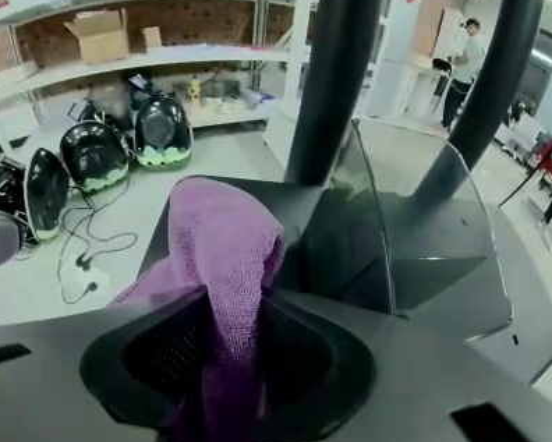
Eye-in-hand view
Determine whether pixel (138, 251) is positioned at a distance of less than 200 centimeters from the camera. Yep.
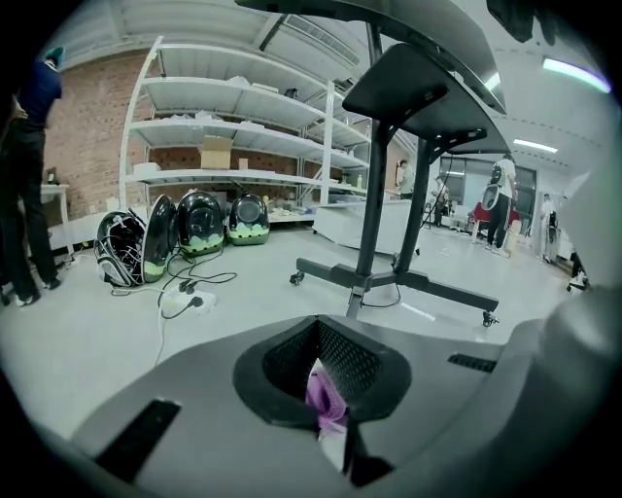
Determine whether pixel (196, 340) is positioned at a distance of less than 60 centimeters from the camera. Yep.
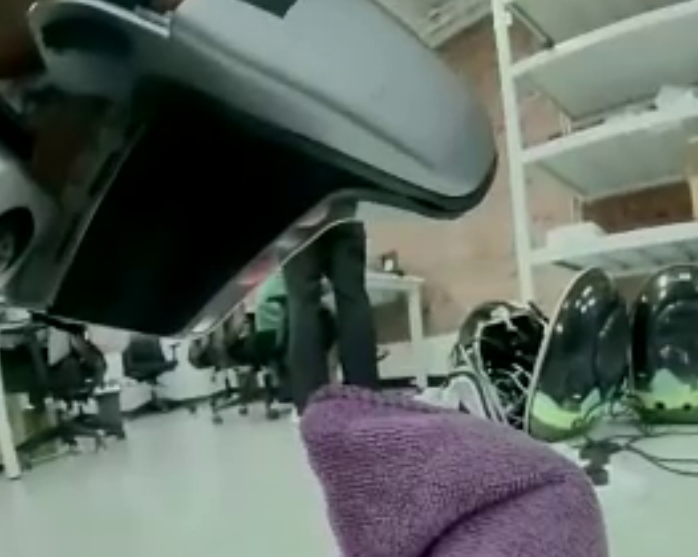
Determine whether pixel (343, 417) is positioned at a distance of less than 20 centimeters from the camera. Yep.
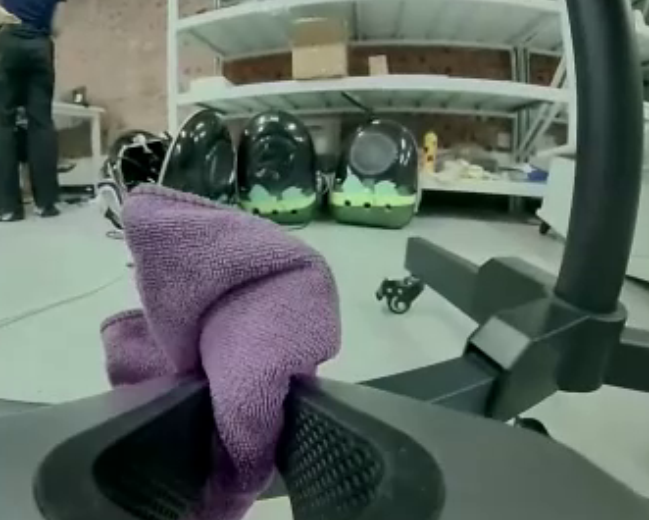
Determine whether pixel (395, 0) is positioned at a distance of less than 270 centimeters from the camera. Yep.
